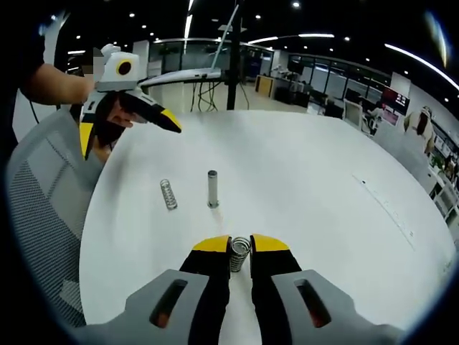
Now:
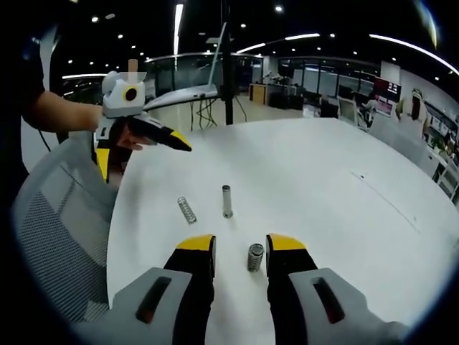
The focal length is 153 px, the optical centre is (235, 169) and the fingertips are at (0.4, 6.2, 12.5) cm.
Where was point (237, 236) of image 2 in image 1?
[220, 229]
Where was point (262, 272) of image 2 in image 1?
[244, 273]
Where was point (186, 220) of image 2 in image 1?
[166, 205]
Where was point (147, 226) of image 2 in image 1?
[125, 208]
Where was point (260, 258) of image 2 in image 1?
[243, 259]
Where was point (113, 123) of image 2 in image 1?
[103, 97]
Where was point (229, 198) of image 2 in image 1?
[216, 186]
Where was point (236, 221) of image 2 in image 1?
[221, 212]
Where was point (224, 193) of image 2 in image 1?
[210, 180]
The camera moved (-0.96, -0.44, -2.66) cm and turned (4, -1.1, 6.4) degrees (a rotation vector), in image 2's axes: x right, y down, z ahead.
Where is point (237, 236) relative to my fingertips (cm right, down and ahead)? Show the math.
Match in image 1: (220, 229)
Lens distortion: small
Without the rotation = (220, 229) rotated by (-4, 1.1, -6.4) degrees = (230, 243)
Disparity in x = 230 − 237 = -7 px, too small to triangulate
Depth ≈ 20.4 cm
Right of the camera ≈ 0.3 cm
Down from the camera ≈ 9.6 cm
Offset = (right, down, depth) − fingertips = (0.3, 9.6, 20.4) − (0.4, 6.2, 12.5) = (-0.1, 3.4, 7.9) cm
Between the fingers? no
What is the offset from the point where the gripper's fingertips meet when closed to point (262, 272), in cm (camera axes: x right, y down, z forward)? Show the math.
Match in image 1: (244, 273)
Lens distortion: large, but it mostly cancels out here
Without the rotation = (244, 273) rotated by (-4, 1.1, -6.4) degrees = (260, 288)
Disparity in y = 288 − 272 = 16 px
Pixels from centre = 288 − 169 = 119 px
Depth = (focal length × move down − pixels from centre × move ahead) ÷ disparity = (153 × (-0.44) − 119 × (-2.66)) ÷ 16 = (-67.32 − (-316.54)) ÷ 16 = 249.22 ÷ 16 = 15.6 cm
Right of the camera ≈ 3.4 cm
Down from the camera ≈ 12.8 cm
Offset = (right, down, depth) − fingertips = (3.4, 12.8, 15.6) − (0.4, 6.2, 12.5) = (3.0, 6.6, 3.1) cm
Between the fingers? no
